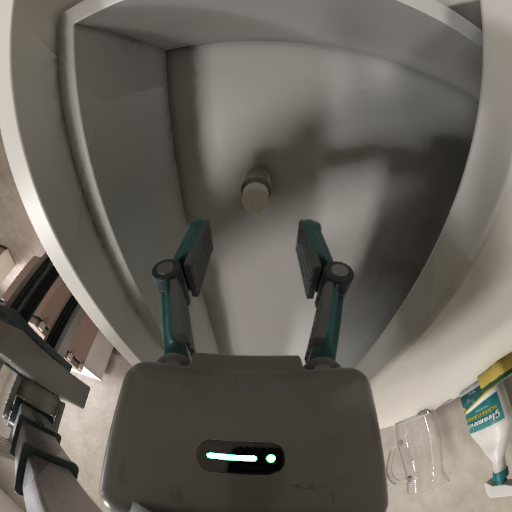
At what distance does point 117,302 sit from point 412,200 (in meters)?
0.32

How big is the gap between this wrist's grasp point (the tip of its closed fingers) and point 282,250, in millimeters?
147

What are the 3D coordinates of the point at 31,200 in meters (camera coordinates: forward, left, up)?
(0.066, 0.104, 0.026)

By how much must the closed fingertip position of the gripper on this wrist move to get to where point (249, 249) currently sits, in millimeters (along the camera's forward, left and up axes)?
(143, 7, 2)

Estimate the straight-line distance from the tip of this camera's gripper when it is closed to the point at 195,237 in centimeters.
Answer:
3.5

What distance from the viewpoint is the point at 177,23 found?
0.08 m

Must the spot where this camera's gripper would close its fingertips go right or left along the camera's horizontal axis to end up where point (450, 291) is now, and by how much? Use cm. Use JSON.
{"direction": "right", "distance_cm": 7.5}

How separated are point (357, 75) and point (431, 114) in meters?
0.10

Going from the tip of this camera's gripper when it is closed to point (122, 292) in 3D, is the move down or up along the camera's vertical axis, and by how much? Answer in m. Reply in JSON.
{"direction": "down", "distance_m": 0.032}

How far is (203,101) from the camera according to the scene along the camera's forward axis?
0.17 metres

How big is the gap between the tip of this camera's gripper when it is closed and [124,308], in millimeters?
105

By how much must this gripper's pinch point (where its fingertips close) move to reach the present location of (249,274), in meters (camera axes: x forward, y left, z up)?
(0.170, 0.007, -0.031)

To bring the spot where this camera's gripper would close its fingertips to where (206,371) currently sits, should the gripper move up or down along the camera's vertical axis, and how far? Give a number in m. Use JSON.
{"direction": "down", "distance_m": 0.037}

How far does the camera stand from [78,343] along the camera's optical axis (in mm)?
1264

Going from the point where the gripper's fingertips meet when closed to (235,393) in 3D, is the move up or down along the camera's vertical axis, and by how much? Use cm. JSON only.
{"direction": "down", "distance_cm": 3.9}

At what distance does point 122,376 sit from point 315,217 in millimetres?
2607

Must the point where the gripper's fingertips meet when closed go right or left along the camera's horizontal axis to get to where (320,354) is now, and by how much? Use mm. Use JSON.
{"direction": "right", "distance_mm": 25}

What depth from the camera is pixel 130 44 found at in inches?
3.42

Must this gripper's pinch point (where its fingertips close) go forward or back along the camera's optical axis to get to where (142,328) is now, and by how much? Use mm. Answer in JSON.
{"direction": "forward", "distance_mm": 32}

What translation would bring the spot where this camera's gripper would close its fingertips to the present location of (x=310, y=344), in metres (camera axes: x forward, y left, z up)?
(-0.056, -0.022, -0.040)
